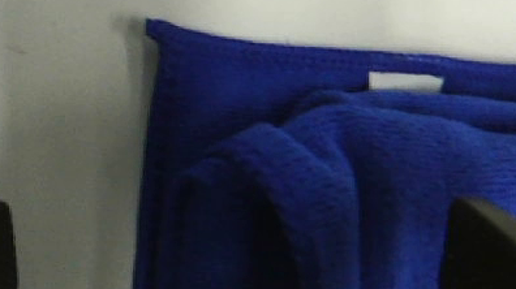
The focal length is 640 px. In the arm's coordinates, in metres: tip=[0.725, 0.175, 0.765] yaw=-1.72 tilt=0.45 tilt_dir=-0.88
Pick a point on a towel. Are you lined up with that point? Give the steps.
Towel: pixel (336, 224)
Spot straight below the gripper: (204, 224)
Gap right in the picture ~ 0.023 m
Gap up in the picture ~ 0.002 m
Picture right, in the arm's axes = (cos(yaw), sin(yaw)) = (cos(-1.72), sin(-1.72)) = (-0.149, -0.989)
Picture up, in the arm's axes = (-sin(yaw), cos(yaw)) = (0.989, -0.149)
Move = gap right * picture right + gap up * picture up = 0.023 * (-0.149, -0.989) + 0.002 * (0.989, -0.149) = (-0.001, -0.023) m
New position = tip + move = (0.725, 0.175) + (-0.001, -0.023) = (0.724, 0.152) m
Distance to move = sqrt((-0.001)**2 + (-0.023)**2) = 0.023 m
Lined up (within 0.02 m)? 0.023 >= 0.02, so no
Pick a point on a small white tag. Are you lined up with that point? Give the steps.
Small white tag: pixel (404, 81)
Spot straight below the gripper: (204, 224)
Gap right in the picture ~ 0.065 m
Gap up in the picture ~ 0.030 m
Picture right, in the arm's axes = (cos(yaw), sin(yaw)) = (cos(-1.72), sin(-1.72)) = (-0.149, -0.989)
Picture up, in the arm's axes = (-sin(yaw), cos(yaw)) = (0.989, -0.149)
Move = gap right * picture right + gap up * picture up = 0.065 * (-0.149, -0.989) + 0.030 * (0.989, -0.149) = (0.020, -0.069) m
New position = tip + move = (0.725, 0.175) + (0.020, -0.069) = (0.745, 0.106) m
Distance to move = sqrt(0.020**2 + (-0.069)**2) = 0.072 m
Lined up (within 0.02 m)? 0.072 >= 0.02, so no
